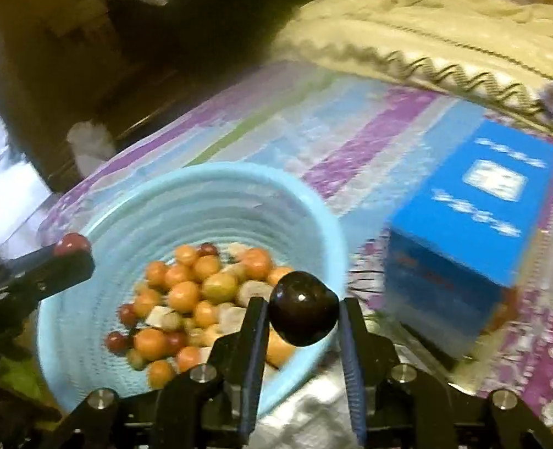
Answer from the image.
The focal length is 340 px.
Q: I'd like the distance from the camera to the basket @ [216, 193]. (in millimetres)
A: Roughly 440 mm from the viewpoint.
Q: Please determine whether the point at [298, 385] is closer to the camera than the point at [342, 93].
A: yep
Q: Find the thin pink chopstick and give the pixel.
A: I can't answer that: there isn't a thin pink chopstick in the photo.
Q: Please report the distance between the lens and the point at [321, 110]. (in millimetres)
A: That's 674 mm.
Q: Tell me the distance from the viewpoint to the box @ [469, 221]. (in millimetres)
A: It's 177 mm away.
